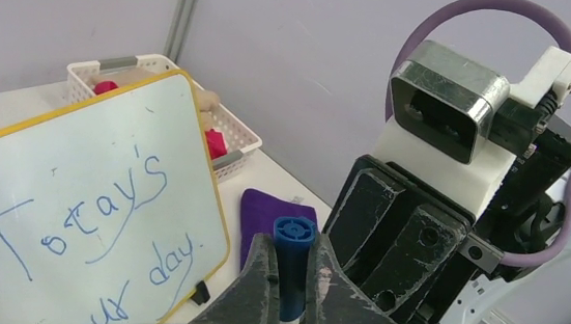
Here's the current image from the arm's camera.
The spot at pixel column 134, row 169 is at a depth of 49 cm.
The segment joining the spot at pixel column 209, row 124 and the spot at pixel column 325, row 77 has a length of 25 cm.
Between the spot at pixel column 493, row 105 and the spot at pixel column 333, row 296, the one that lies farther from the camera is the spot at pixel column 493, row 105.
